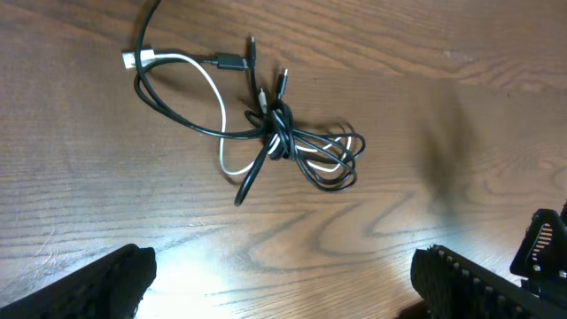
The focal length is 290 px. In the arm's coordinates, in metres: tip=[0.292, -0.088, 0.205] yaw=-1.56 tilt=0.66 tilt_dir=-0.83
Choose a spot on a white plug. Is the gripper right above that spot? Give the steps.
White plug: at (146, 53)
Spot straight below the gripper: (174, 186)
Gap right in the picture ≈ -0.026 m
Gap up in the picture ≈ 0.120 m
Picture right, in the arm's axes = (cos(yaw), sin(yaw)) = (cos(-1.56), sin(-1.56)) = (0.011, -1.000)
Picture up, in the arm's axes = (-sin(yaw), cos(yaw)) = (1.000, 0.011)
Move = gap right × picture right + gap up × picture up = -0.026 × (0.011, -1.000) + 0.120 × (1.000, 0.011) = (0.120, 0.027) m
Target = tip + move = (0.292, -0.088) + (0.120, 0.027) = (0.412, -0.061) m
Distance to move = √(0.120² + 0.027²) = 0.123 m
Lined up (within 0.02 m)? 0.123 ≥ 0.02, so no
